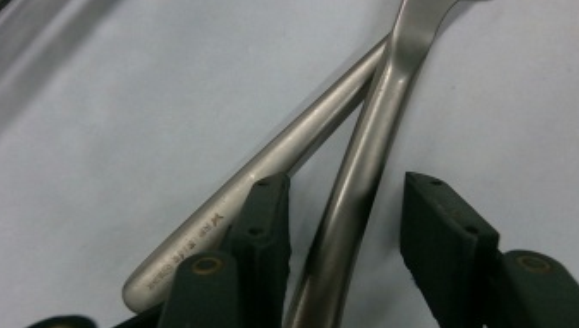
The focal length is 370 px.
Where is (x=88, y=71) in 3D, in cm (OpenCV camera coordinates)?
(-5.8, -2.7, 11.4)

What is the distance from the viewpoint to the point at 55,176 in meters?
0.113

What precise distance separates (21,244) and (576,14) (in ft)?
0.582

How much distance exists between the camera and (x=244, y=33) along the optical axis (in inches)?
4.39

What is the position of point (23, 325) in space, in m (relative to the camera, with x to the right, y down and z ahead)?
(-0.077, 0.047, 0.112)

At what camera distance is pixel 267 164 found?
0.357ft

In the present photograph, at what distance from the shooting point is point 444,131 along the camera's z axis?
0.107m

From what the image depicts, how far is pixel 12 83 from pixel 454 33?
0.130 m

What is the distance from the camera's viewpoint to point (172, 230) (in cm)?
11.0

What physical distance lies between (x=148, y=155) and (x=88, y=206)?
23 millimetres

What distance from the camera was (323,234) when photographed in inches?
4.10

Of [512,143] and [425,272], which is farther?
[512,143]

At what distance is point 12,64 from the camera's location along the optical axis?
0.377ft

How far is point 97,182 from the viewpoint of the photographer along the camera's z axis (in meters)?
0.112

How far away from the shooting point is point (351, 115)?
10.8 centimetres

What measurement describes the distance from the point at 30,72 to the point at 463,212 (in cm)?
12.3

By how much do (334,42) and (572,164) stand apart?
3.15 inches

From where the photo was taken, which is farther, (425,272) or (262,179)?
(262,179)

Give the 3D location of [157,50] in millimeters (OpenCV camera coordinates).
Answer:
(-38, -33, 113)

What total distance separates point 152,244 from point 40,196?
0.116 feet
